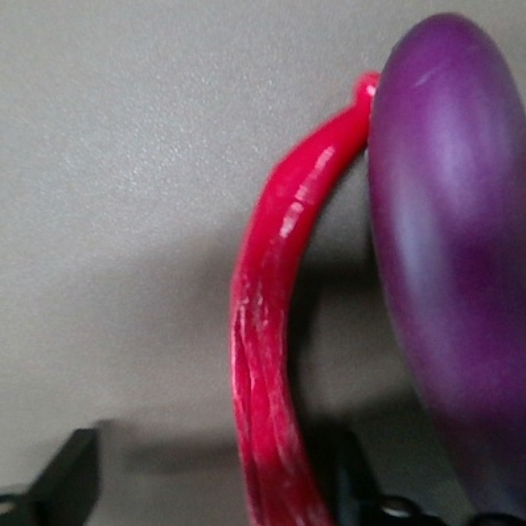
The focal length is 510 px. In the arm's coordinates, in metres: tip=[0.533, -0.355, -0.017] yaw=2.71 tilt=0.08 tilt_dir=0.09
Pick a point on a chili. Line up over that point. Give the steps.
Chili: at (274, 372)
Spot straight below the gripper: (213, 451)
Error right in the image ~ 0.020 m
Error up in the image ~ 0.035 m
Image right, in the arm's axes = (cos(yaw), sin(yaw)) = (cos(2.71), sin(2.71)) = (-0.908, 0.418)
Image up, in the arm's axes = (-sin(yaw), cos(yaw)) = (-0.418, -0.908)
Move = error right * image right + error up * image up = 0.020 * (-0.908, 0.418) + 0.035 * (-0.418, -0.908) = (-0.033, -0.023) m
Goal = tip + move = (0.533, -0.355) + (-0.033, -0.023) = (0.500, -0.378) m
Distance to move = sqrt((-0.033)**2 + (-0.023)**2) = 0.040 m
Lined up already (within 0.02 m)? 0.040 >= 0.02, so no
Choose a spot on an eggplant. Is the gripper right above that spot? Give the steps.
Eggplant: at (467, 305)
Spot straight below the gripper: (213, 451)
Error right in the image ~ 0.060 m
Error up in the image ~ 0.058 m
Image right, in the arm's axes = (cos(yaw), sin(yaw)) = (cos(2.71), sin(2.71)) = (-0.908, 0.418)
Image up, in the arm's axes = (-sin(yaw), cos(yaw)) = (-0.418, -0.908)
Move = error right * image right + error up * image up = 0.060 * (-0.908, 0.418) + 0.058 * (-0.418, -0.908) = (-0.079, -0.028) m
Goal = tip + move = (0.533, -0.355) + (-0.079, -0.028) = (0.454, -0.383) m
Distance to move = sqrt((-0.079)**2 + (-0.028)**2) = 0.084 m
Lined up (within 0.02 m)? 0.084 >= 0.02, so no
